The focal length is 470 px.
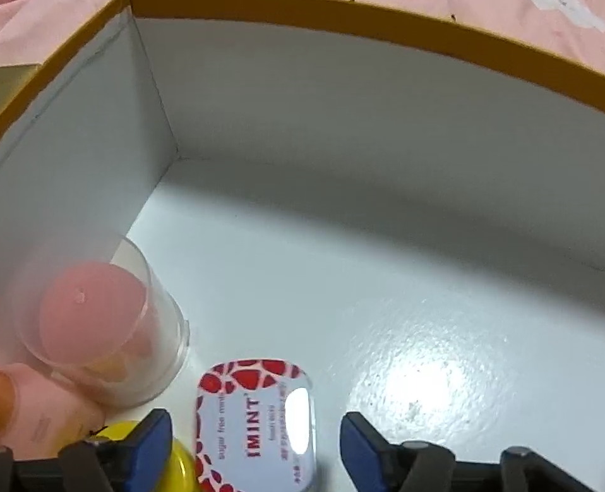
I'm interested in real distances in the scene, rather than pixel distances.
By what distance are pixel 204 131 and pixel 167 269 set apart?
0.263 feet

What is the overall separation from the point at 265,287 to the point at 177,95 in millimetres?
111

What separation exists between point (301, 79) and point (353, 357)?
126 mm

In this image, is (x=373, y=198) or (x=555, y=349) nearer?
(x=555, y=349)

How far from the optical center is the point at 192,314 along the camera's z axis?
8.52 inches

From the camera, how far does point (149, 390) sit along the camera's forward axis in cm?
18.8

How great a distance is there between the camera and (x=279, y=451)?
15.6 centimetres

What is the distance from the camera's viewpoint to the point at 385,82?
19.2 centimetres

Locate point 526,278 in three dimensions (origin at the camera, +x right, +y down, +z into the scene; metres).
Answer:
(0.116, 0.013, 0.226)

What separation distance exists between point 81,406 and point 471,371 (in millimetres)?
170

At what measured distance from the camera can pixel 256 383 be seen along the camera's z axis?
6.66 inches

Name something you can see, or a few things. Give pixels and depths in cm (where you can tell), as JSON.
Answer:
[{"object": "pink ball", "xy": [101, 325]}, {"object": "red-and-white rectangular mint tin", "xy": [256, 442], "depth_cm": 15.8}]

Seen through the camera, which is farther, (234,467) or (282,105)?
(282,105)

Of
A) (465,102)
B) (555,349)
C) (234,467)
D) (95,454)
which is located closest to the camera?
(95,454)

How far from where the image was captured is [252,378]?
0.559 feet

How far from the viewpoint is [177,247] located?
23.7 centimetres

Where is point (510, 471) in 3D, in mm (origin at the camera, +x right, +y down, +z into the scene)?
(39, 40, 74)

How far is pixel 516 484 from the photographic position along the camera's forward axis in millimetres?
69
